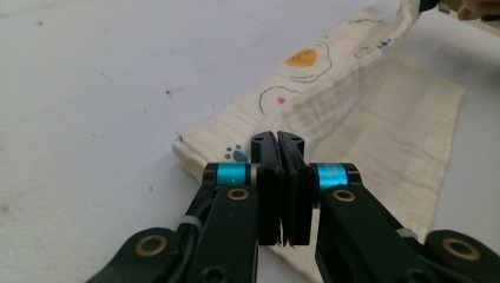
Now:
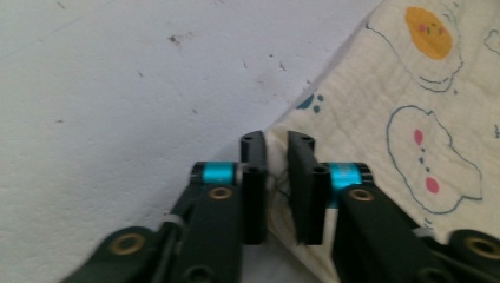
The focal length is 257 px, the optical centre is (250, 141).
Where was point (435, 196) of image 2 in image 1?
hidden
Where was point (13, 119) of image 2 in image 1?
[68, 133]
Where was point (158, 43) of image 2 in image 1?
[158, 94]
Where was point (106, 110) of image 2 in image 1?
[122, 130]
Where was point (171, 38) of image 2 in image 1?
[167, 91]
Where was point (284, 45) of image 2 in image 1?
[241, 95]
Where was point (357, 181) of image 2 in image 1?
on the gripper
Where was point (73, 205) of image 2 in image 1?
[96, 179]
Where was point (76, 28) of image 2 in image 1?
[110, 87]
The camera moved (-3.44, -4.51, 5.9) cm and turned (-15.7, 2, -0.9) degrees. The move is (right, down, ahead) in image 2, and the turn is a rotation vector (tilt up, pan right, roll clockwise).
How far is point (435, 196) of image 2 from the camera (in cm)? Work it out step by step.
Same point in image 1: hidden, so can't triangulate
Estimated depth ≈ 11.6 cm
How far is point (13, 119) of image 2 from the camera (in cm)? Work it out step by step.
Same point in image 1: (68, 133)
Lens distortion: small
Without the rotation = (68, 133) rotated by (15.7, -2, 0.9) degrees = (45, 56)
Shift in y = 56 - 119 = -63 px
Pixels from centre = 56 - 141 = -85 px
Depth = (focal length · move down - pixels from centre · move ahead) / shift = (257 · (-4.51) - (-85) · 5.9) / (-63) = (-1159.07 - (-501.5)) / (-63) = -657.57 / (-63) = 10.4 cm
